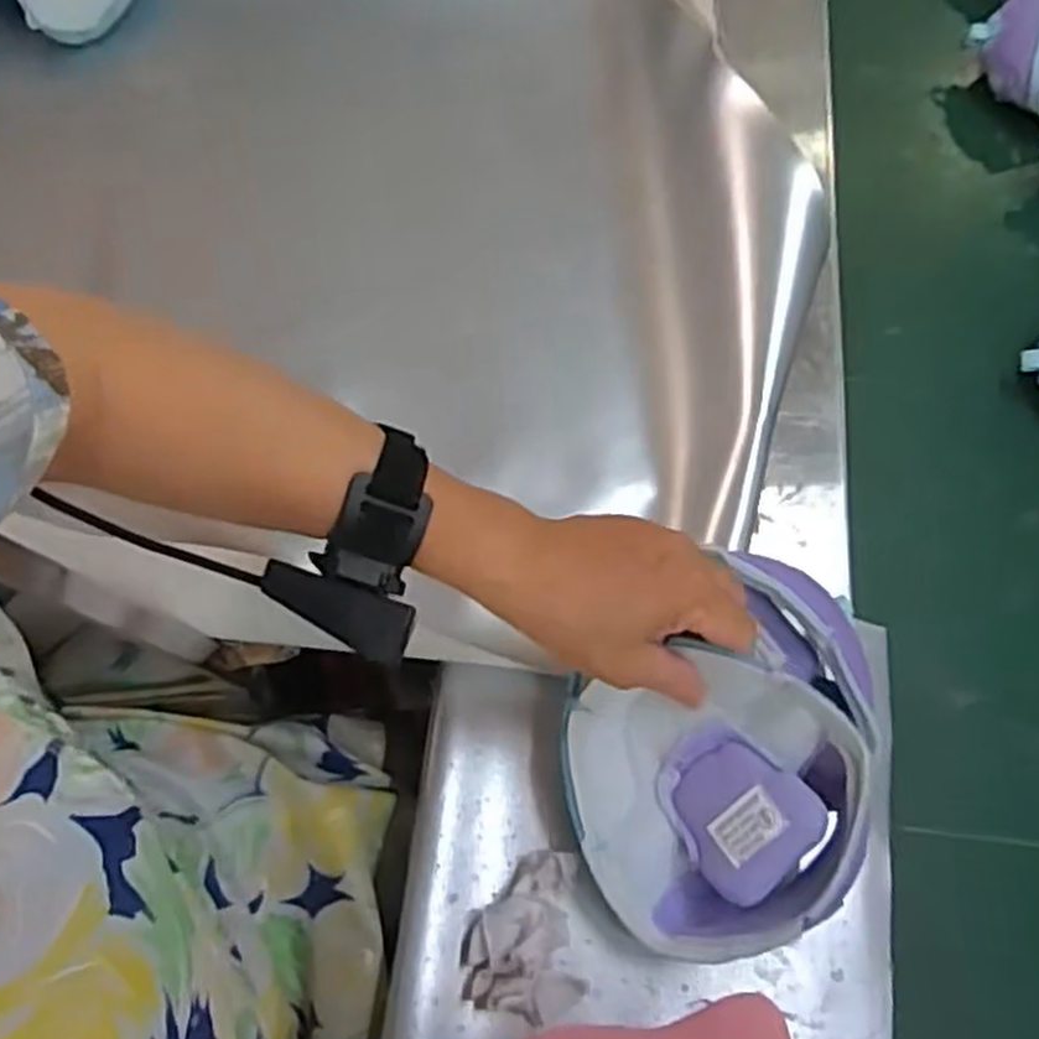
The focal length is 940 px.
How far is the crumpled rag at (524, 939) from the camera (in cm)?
47.3
